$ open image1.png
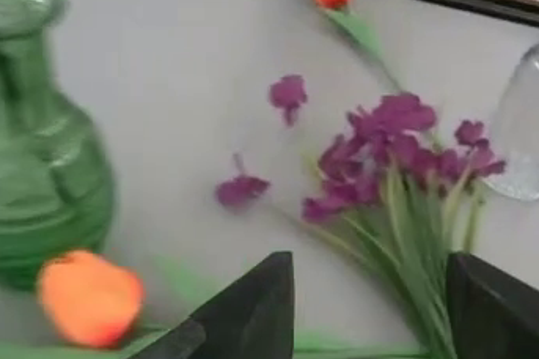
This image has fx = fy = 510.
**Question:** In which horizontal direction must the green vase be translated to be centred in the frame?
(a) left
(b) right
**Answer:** b

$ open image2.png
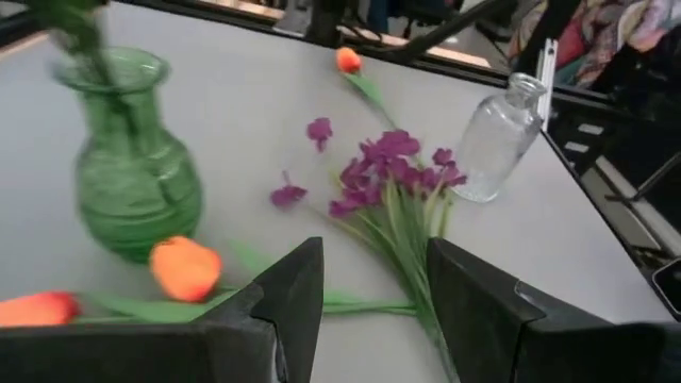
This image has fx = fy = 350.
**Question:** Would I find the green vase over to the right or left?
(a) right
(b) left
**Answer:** b

